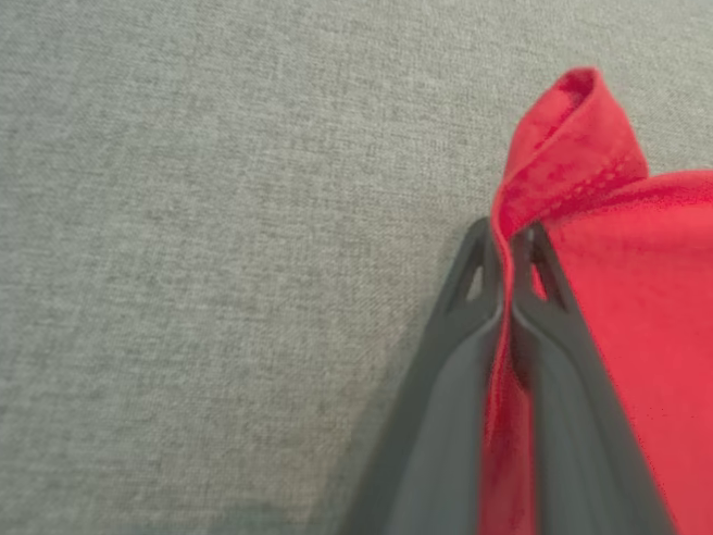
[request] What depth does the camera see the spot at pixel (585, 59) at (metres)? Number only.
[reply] 0.173
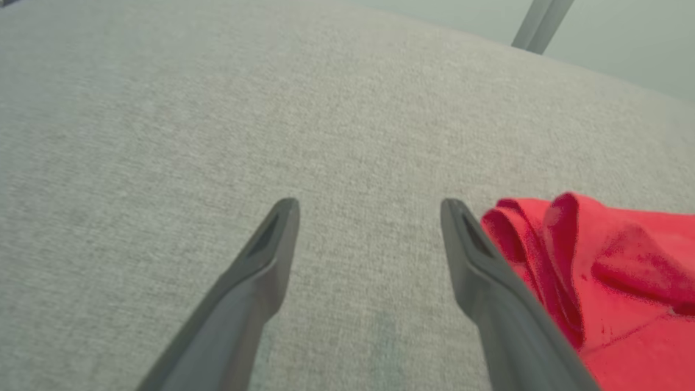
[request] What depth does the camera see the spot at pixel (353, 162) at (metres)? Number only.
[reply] 0.185
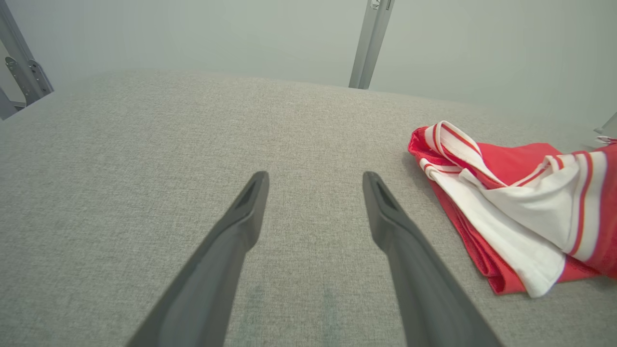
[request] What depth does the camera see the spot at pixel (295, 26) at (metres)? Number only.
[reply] 0.603
